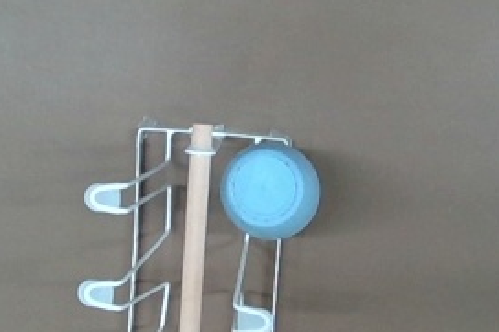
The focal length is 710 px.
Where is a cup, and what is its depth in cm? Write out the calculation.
Location: (270, 189)
Edge pixels: (221, 190), (320, 190)
Span in the image = 320 − 221 = 99 px
Actual span ≈ 7.1 cm
Distance = focal length × actual span ÷ span in the image = 710 × 7.1 ÷ 99 = 50.9 cm
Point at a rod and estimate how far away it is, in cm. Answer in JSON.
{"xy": [189, 298], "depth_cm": 47.1}
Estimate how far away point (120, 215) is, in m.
0.636
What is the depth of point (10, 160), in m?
0.629
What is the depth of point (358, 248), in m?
0.643
